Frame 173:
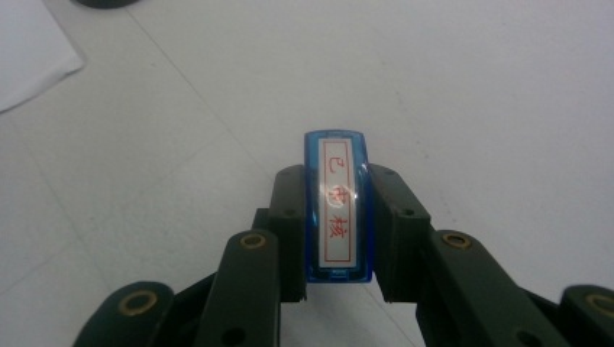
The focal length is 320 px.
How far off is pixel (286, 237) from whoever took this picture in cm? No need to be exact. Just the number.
8
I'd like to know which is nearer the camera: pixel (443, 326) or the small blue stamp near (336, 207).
pixel (443, 326)
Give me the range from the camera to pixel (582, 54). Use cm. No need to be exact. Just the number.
19
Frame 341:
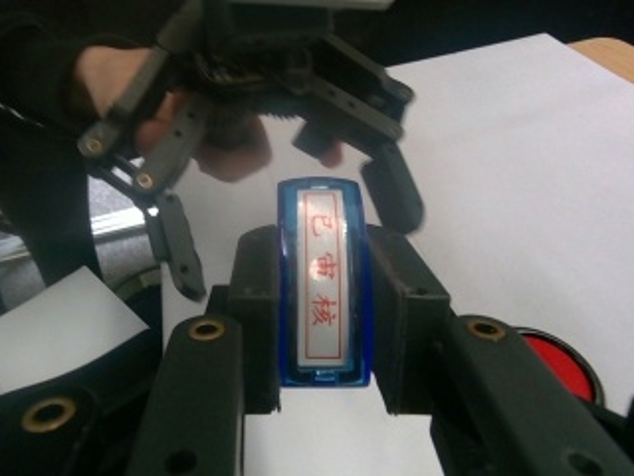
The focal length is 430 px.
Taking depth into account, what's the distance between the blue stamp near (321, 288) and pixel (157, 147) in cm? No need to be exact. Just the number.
10
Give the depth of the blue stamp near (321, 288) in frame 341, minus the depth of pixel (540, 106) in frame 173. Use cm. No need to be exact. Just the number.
-8
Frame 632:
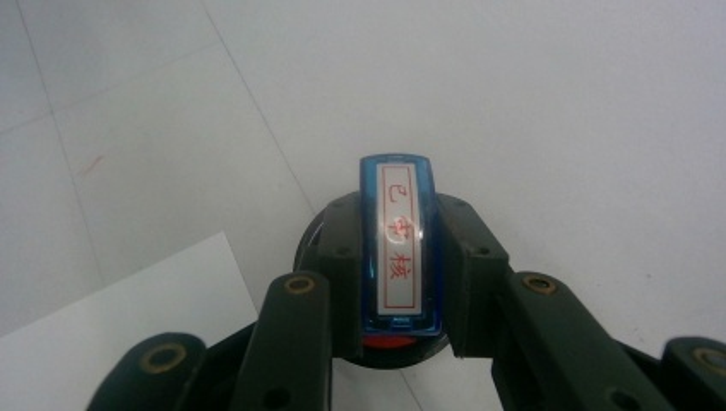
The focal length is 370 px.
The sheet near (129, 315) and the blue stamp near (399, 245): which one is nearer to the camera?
blue stamp
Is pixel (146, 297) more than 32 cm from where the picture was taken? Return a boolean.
False
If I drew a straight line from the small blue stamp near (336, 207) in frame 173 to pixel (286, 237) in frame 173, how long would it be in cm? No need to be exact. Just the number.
2
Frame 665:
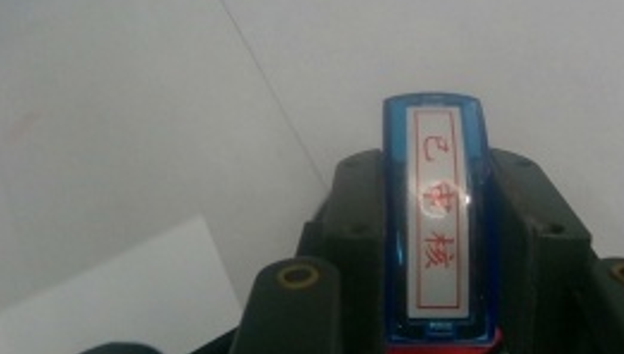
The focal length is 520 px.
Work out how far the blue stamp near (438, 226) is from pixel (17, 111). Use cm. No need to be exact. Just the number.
17
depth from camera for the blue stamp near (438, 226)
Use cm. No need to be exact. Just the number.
9
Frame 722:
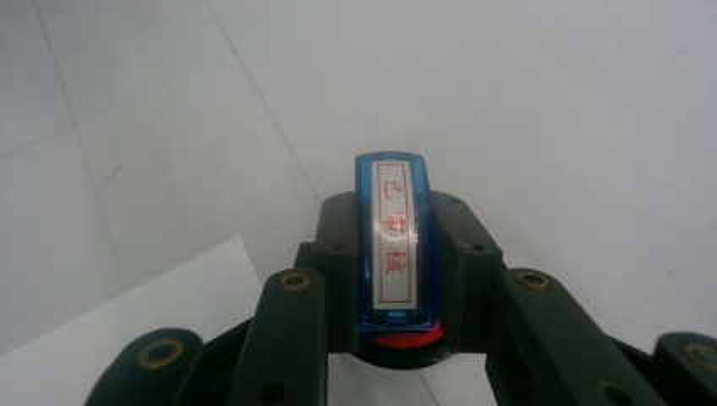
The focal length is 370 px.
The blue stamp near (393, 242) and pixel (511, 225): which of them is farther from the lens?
pixel (511, 225)
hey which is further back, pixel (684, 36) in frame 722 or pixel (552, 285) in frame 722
pixel (684, 36) in frame 722
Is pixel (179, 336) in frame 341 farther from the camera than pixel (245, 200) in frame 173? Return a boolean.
False
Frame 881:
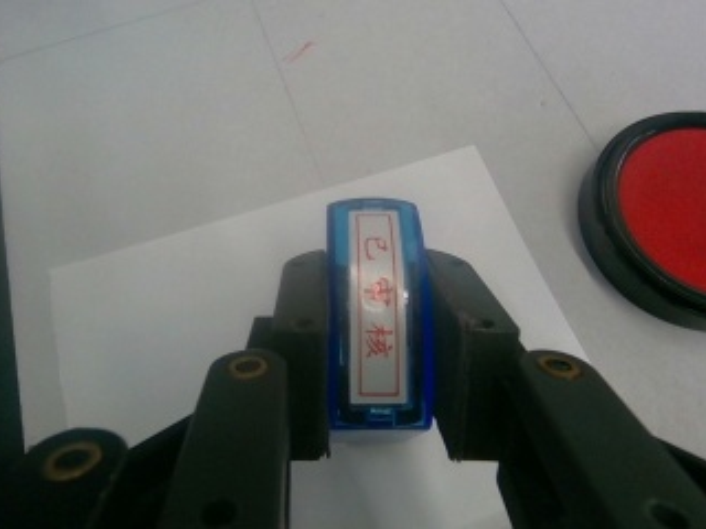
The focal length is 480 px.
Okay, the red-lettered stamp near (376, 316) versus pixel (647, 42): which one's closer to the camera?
red-lettered stamp near (376, 316)
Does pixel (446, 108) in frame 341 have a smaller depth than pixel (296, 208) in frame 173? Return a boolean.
False
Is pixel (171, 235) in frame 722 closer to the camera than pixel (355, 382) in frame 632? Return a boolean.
False
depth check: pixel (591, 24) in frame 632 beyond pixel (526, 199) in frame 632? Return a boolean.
True
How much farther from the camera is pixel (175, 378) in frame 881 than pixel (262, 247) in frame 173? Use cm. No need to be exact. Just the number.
7
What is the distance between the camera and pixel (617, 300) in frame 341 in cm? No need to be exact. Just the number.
30
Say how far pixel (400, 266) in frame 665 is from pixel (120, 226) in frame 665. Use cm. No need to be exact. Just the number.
11
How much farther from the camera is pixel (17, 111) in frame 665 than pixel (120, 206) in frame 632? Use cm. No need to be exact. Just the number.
3
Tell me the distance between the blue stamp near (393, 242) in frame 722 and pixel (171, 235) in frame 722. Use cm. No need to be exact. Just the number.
12
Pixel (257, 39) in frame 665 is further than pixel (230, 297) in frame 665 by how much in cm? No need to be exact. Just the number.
3
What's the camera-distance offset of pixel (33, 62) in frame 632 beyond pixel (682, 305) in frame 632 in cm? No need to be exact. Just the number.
5
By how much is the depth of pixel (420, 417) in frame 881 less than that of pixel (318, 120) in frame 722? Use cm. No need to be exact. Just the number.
9
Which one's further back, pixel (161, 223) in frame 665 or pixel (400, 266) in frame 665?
pixel (161, 223) in frame 665
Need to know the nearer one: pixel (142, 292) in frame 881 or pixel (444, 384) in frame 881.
pixel (444, 384) in frame 881
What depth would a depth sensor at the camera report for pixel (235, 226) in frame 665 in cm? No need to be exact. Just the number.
17
